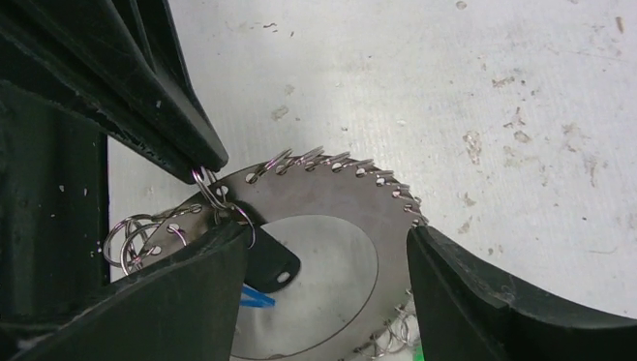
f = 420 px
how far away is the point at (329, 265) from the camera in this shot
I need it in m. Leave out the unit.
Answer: 0.245
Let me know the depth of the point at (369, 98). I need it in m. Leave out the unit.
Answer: 0.268
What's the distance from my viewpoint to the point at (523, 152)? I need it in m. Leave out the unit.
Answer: 0.259
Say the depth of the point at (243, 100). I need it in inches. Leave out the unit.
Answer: 10.6
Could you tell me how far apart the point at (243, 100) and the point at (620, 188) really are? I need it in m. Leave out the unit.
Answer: 0.243
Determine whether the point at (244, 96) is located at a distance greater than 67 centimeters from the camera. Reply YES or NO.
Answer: NO
